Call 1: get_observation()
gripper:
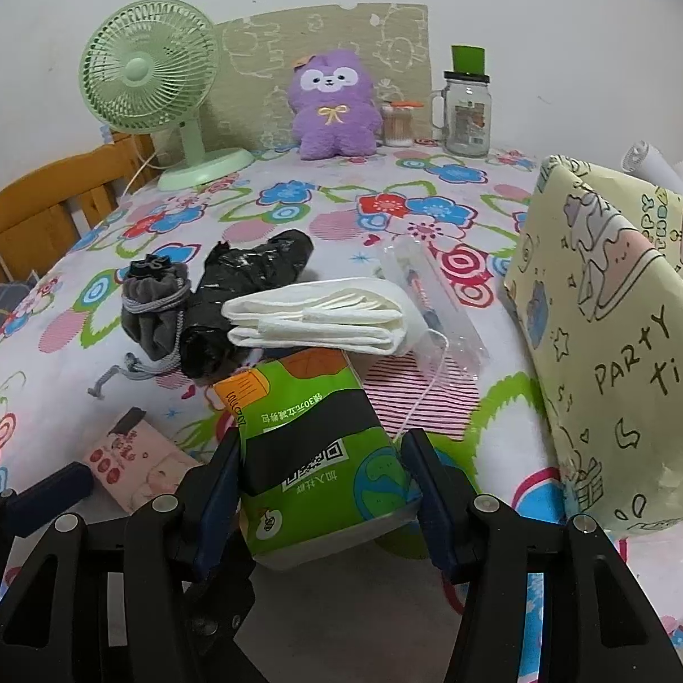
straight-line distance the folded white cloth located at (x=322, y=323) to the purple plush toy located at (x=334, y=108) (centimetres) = 46.3
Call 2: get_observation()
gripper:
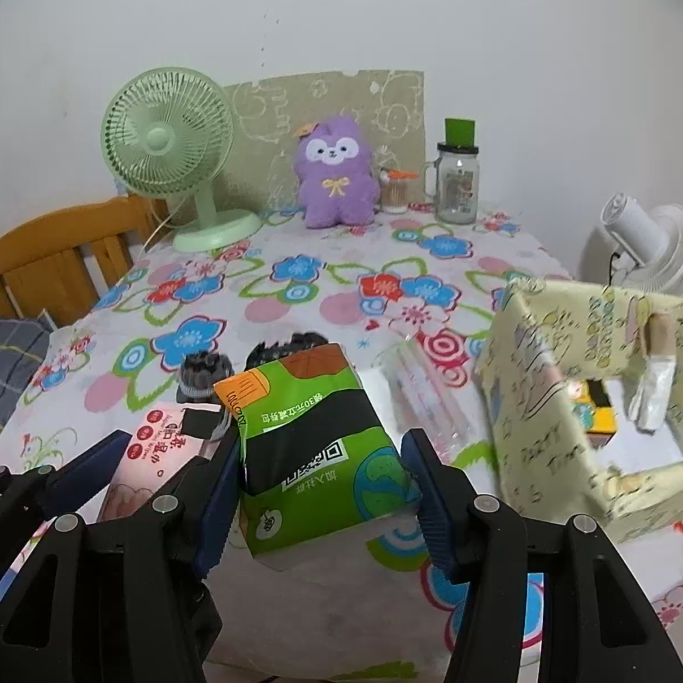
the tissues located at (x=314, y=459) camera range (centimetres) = 10.0
